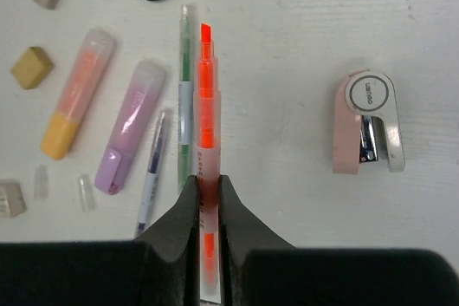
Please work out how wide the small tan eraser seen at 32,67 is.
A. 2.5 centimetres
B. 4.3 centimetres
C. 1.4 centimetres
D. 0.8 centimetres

A

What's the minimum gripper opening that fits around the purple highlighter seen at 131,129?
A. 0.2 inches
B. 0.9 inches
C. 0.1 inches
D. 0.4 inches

B

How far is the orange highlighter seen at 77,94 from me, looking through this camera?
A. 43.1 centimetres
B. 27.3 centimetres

B

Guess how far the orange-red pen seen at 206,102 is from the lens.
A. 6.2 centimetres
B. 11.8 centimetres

B

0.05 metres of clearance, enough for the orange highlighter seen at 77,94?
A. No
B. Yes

B

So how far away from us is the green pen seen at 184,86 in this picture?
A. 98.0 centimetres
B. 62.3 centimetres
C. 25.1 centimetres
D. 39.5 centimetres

C

